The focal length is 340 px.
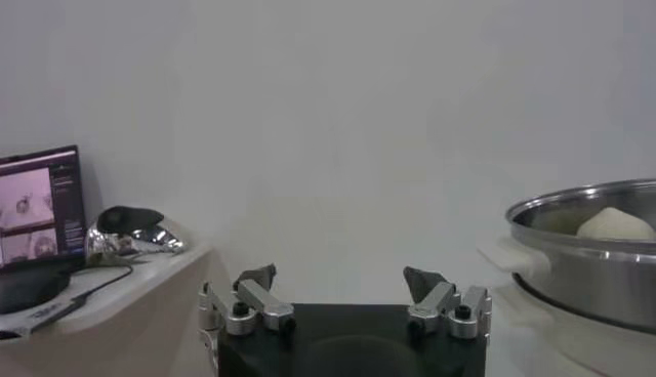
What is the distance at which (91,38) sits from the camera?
73.4 centimetres

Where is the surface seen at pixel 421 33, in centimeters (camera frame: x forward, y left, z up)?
(67.3, -18.5, 31.4)

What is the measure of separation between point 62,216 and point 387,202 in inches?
27.89

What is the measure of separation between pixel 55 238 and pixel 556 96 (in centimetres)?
108.3

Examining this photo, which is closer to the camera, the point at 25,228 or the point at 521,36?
the point at 521,36

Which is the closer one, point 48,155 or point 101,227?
point 101,227

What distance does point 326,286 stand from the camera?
729 millimetres

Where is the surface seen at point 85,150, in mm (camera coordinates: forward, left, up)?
(757, 553, 90)

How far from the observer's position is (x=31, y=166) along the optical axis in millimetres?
741

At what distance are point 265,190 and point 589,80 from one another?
0.678 metres

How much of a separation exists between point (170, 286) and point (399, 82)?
0.673m

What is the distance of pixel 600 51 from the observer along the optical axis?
25.05 inches

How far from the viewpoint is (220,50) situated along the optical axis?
711 millimetres

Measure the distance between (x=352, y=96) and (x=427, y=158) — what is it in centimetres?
20.0

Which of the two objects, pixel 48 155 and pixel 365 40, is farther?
pixel 48 155

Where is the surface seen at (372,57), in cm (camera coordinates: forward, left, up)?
(68.4, -8.7, 26.8)

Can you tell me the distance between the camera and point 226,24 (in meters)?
0.706

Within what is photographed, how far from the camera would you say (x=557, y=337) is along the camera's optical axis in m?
0.339

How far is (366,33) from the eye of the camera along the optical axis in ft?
2.239

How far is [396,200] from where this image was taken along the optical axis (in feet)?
2.297

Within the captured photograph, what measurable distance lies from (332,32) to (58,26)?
1.996ft
